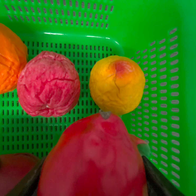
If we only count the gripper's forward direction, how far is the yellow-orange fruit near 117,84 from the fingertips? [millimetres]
39 millimetres
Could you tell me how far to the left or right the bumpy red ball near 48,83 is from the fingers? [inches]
left: 1.7 inches
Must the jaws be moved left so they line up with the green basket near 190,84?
nope
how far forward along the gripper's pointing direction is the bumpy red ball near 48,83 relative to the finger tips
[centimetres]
3.0 centimetres
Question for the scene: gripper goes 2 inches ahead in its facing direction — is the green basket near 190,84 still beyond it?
nope
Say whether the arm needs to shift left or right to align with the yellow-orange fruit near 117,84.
right
